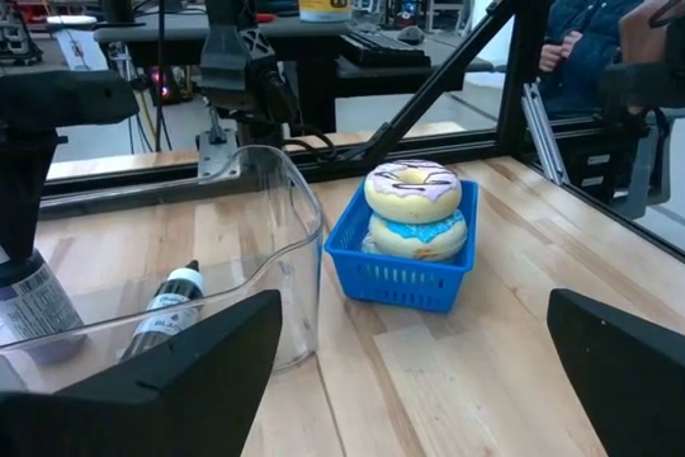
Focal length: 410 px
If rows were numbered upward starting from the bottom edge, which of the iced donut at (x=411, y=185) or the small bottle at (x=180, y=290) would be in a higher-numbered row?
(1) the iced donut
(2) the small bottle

(1)

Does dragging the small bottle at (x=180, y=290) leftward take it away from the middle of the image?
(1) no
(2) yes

(2)

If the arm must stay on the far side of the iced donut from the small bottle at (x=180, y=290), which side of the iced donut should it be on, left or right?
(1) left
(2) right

(2)

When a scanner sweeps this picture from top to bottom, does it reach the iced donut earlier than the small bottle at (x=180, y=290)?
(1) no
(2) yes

(2)

